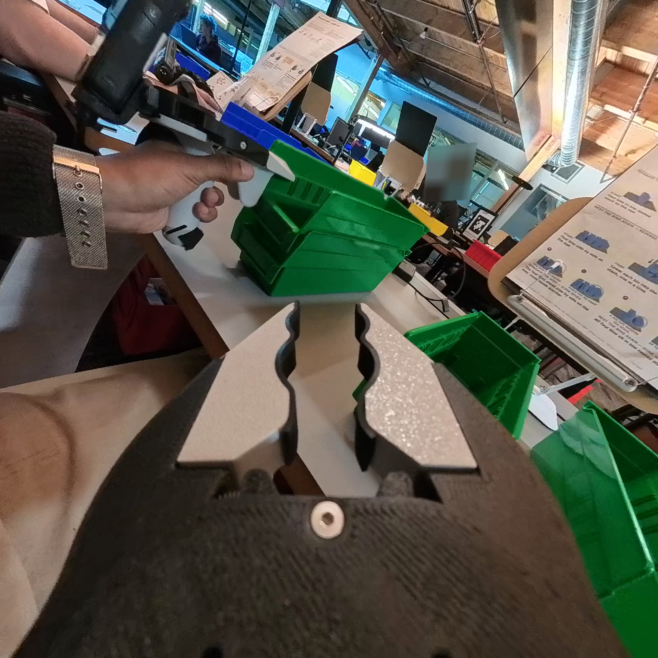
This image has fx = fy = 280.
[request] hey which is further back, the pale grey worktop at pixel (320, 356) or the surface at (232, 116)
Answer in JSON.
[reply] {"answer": "surface at (232, 116)"}
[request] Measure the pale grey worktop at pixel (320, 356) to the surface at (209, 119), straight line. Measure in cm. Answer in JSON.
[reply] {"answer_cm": 23.4}
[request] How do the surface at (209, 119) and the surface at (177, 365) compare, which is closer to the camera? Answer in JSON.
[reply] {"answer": "surface at (209, 119)"}
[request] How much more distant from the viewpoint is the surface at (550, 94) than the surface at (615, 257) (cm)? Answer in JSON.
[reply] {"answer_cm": 368.2}
